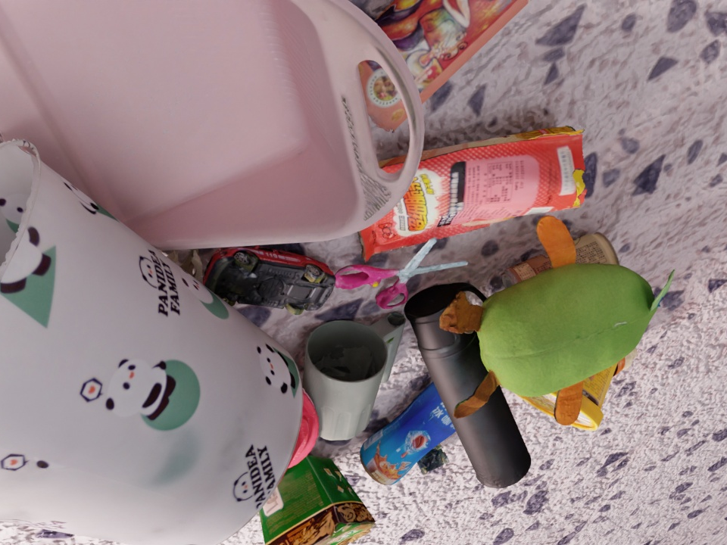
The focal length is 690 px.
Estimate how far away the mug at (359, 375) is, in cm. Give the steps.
Edge pixels: (387, 313), (347, 440)
Real size across the view ~ 14.2 cm
Size in pixels = sqrt((387 - 347)**2 + (440 - 313)**2) = 133 px
Distance = focal length * real size / size in pixels = 690 * 14.2 / 133 = 73.7 cm
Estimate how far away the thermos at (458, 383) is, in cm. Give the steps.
Edge pixels: (435, 284), (516, 482)
Real size across the view ~ 23.5 cm
Size in pixels = sqrt((516 - 435)**2 + (482 - 284)**2) = 214 px
Distance = focal length * real size / size in pixels = 690 * 23.5 / 214 = 75.8 cm
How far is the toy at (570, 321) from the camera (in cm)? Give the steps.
Edge pixels: (562, 222), (455, 417)
Real size across the view ~ 22.2 cm
Size in pixels = sqrt((562 - 455)**2 + (417 - 222)**2) = 222 px
Distance = focal length * real size / size in pixels = 690 * 22.2 / 222 = 69.0 cm
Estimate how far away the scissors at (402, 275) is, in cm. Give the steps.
Edge pixels: (335, 284), (467, 263)
Real size across the view ~ 13.1 cm
Size in pixels = sqrt((467 - 335)**2 + (284 - 263)**2) = 134 px
Distance = focal length * real size / size in pixels = 690 * 13.1 / 134 = 67.5 cm
